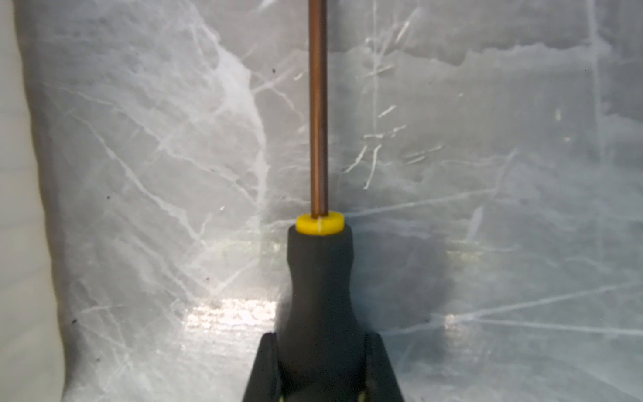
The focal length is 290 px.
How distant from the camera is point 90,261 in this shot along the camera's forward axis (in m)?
0.11

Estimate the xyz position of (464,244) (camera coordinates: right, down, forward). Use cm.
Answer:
(4.4, 1.2, 8.9)

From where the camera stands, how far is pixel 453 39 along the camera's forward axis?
7.8 cm

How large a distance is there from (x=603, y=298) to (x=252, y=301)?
0.11 meters

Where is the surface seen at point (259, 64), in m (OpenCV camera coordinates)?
(-0.019, -0.039, 0.087)

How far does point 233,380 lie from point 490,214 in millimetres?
103

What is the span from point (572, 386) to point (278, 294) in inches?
3.85

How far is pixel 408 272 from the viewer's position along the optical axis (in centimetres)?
9.3

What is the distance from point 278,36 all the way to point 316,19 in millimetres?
13

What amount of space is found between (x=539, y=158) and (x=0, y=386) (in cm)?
16.6

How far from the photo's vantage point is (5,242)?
0.294 ft

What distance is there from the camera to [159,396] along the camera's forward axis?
0.384ft

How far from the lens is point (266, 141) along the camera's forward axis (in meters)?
0.09

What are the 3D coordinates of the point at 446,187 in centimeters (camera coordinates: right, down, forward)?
(3.7, -0.4, 8.6)

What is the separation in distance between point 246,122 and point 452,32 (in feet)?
0.21

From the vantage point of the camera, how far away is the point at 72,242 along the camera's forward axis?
0.11 metres

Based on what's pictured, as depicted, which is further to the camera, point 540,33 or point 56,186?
point 56,186

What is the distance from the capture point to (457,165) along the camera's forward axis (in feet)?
0.28

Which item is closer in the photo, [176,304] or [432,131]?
[432,131]

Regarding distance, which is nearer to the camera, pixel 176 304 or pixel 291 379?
pixel 291 379

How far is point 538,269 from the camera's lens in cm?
8.7
